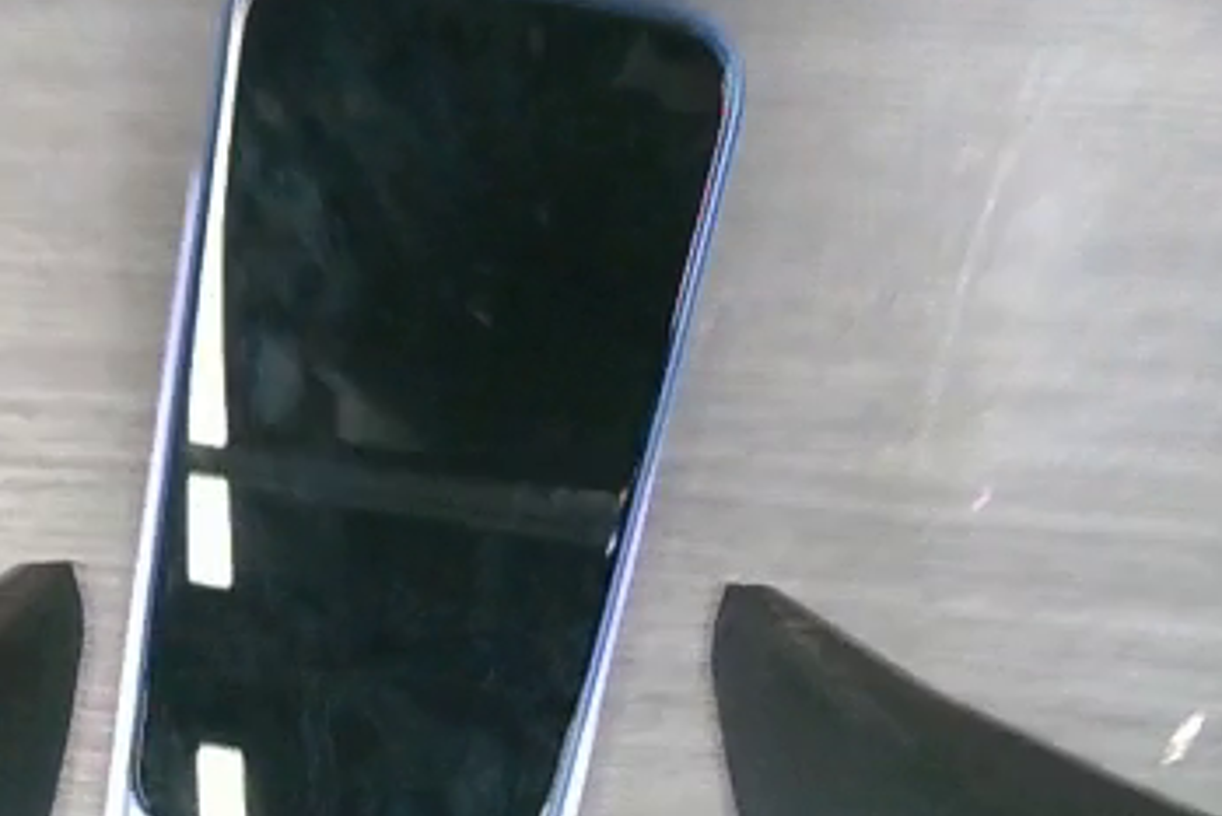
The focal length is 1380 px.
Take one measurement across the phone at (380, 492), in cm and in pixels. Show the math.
True size ≈ 7.5 cm
Opposite edges: (156, 446), (636, 545)
Size in pixels = √((636 - 156)² + (545 - 446)²) = 490 px
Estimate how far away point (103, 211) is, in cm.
21.3
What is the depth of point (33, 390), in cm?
22.3
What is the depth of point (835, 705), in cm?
10.7
